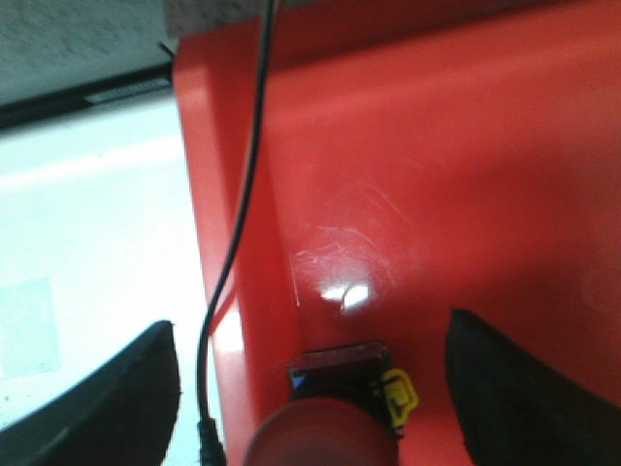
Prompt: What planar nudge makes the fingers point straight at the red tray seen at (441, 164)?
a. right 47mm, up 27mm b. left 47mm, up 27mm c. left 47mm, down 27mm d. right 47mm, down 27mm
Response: a

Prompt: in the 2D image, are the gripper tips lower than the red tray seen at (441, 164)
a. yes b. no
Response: a

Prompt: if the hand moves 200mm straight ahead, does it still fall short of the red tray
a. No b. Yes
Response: a

